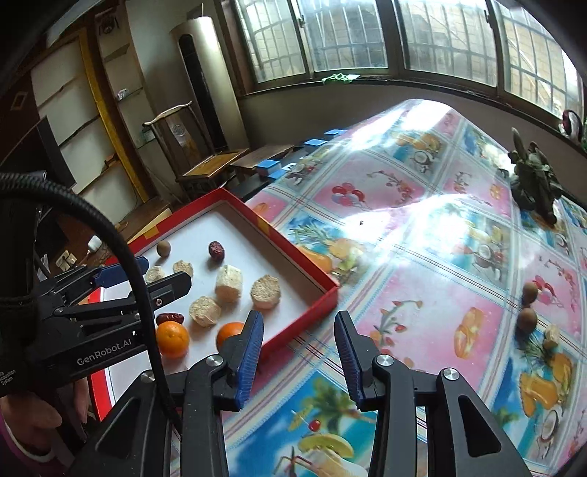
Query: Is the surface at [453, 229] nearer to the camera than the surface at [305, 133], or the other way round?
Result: surface at [453, 229]
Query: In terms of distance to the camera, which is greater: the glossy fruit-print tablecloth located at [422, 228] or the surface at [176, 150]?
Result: surface at [176, 150]
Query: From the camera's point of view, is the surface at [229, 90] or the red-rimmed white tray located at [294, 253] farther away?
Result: surface at [229, 90]
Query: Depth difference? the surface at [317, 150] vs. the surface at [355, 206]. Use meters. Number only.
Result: 0.072
